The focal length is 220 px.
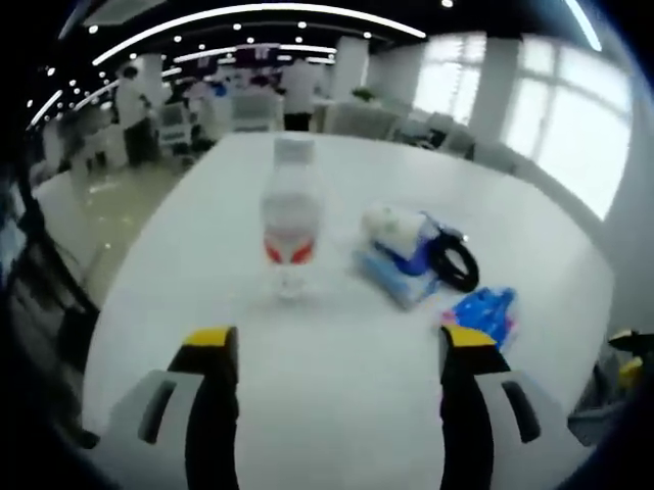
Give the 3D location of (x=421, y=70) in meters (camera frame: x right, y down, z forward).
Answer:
(1.741, -3.440, 3.157)

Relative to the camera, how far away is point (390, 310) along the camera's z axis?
0.835 ft

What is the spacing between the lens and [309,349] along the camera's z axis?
0.20 m

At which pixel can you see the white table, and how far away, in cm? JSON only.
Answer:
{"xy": [337, 398], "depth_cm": 16.6}

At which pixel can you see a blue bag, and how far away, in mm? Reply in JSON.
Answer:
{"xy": [487, 310], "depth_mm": 228}

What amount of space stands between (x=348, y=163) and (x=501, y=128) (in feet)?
8.90

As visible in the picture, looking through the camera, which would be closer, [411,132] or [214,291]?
[214,291]

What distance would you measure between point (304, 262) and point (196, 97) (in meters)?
3.62

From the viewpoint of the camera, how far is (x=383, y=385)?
0.18 m

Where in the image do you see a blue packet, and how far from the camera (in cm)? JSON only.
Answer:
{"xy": [398, 255], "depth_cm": 30.6}

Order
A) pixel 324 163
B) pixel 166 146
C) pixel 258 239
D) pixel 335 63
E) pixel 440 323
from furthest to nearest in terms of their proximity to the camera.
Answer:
pixel 335 63 → pixel 166 146 → pixel 324 163 → pixel 258 239 → pixel 440 323

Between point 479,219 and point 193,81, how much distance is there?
3.76 metres

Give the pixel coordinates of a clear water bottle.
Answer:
[291, 219]

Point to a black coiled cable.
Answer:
(457, 260)

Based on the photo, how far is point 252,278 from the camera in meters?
0.26

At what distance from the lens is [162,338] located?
0.551 ft

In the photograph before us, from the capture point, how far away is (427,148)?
85.62 inches

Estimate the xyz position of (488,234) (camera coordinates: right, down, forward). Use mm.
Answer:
(383, -15, 446)

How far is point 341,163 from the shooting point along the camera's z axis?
615 mm

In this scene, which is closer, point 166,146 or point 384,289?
point 384,289

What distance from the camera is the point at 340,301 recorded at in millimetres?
257

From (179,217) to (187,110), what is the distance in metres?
2.43
